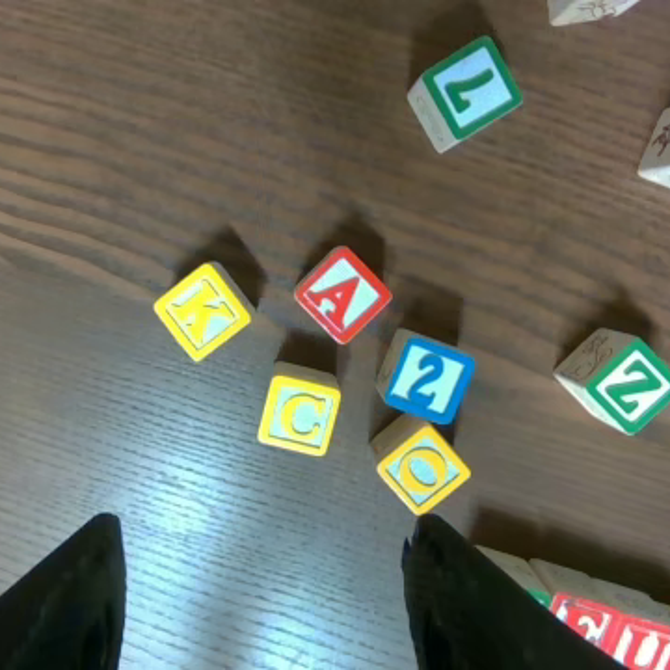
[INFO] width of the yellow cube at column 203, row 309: 3.3 cm.
